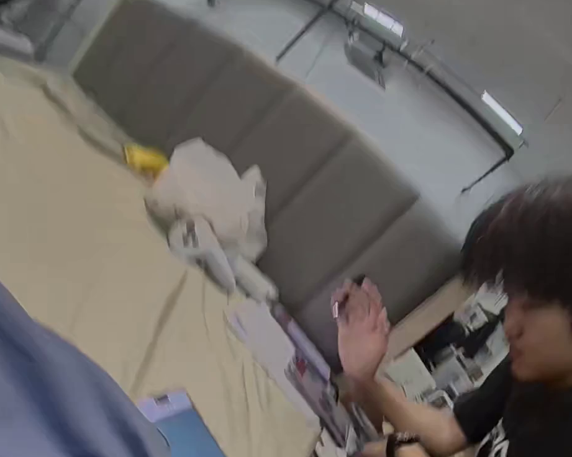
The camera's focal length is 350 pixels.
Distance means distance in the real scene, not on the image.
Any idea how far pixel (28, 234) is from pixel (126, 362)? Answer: 228 mm
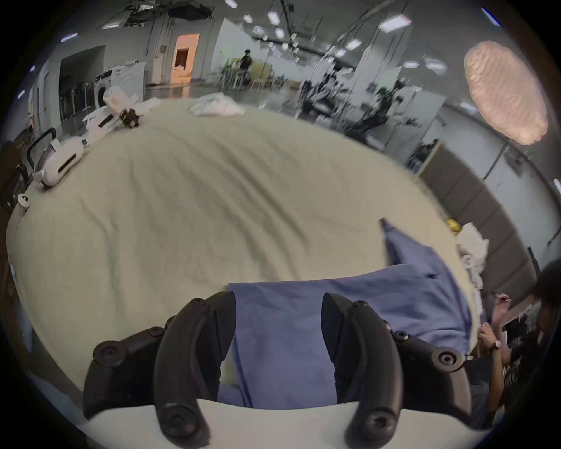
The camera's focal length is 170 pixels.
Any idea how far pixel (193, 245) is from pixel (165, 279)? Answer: 47 mm
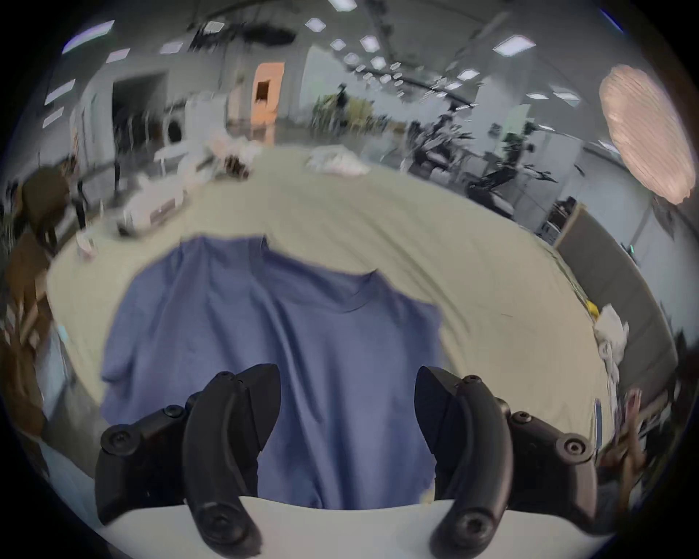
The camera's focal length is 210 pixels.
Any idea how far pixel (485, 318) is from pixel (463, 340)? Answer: 67 mm
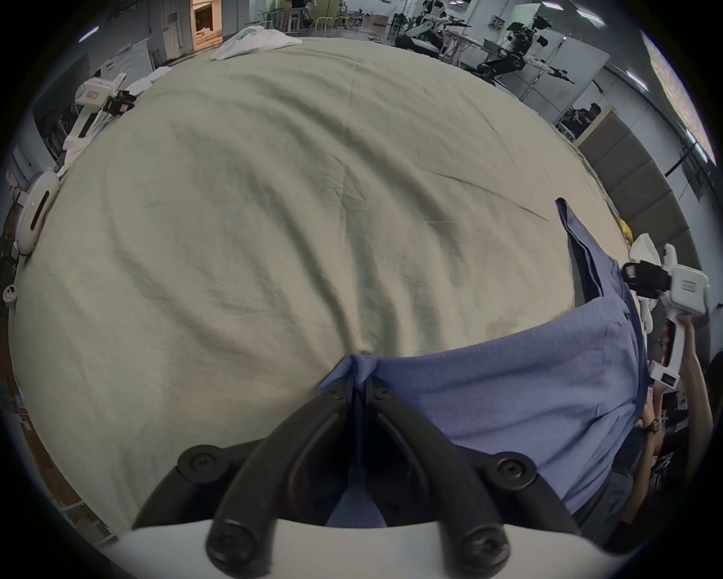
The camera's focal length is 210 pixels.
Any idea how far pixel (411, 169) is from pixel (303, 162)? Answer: 80 mm
